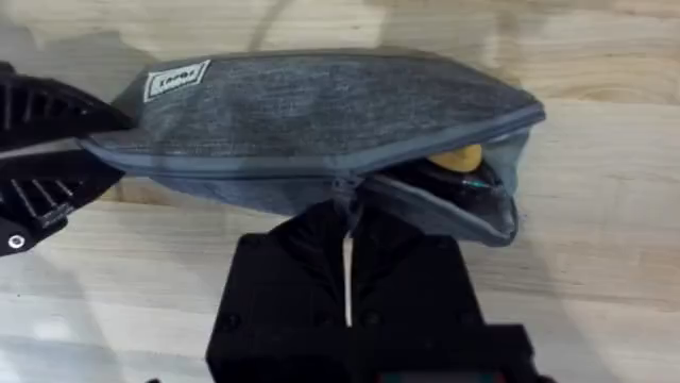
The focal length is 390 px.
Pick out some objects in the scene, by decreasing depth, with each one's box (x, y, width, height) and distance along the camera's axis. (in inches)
1. yellow object: [428, 145, 54, 27]; 8.3 in
2. black glossy object: [0, 63, 131, 192]; 7.0 in

